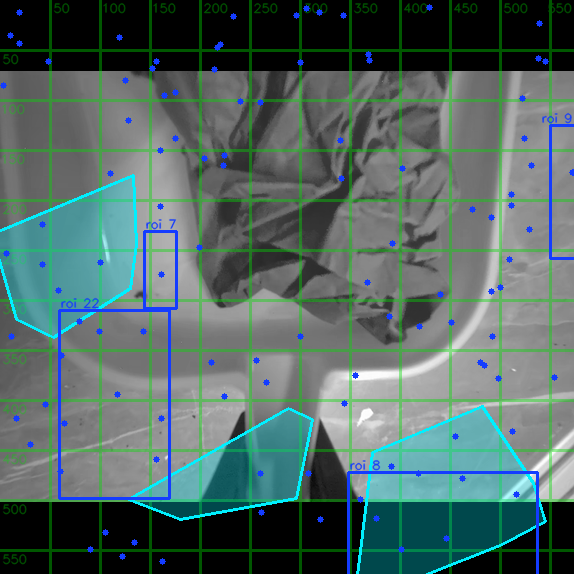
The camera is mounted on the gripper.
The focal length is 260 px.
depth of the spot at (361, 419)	0.173 m
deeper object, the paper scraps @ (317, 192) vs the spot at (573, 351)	the spot at (573, 351)
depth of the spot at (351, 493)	0.067 m
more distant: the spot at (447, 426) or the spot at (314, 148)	the spot at (447, 426)
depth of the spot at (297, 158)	0.063 m
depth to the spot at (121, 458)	0.158 m
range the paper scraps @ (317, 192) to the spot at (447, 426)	0.193 m
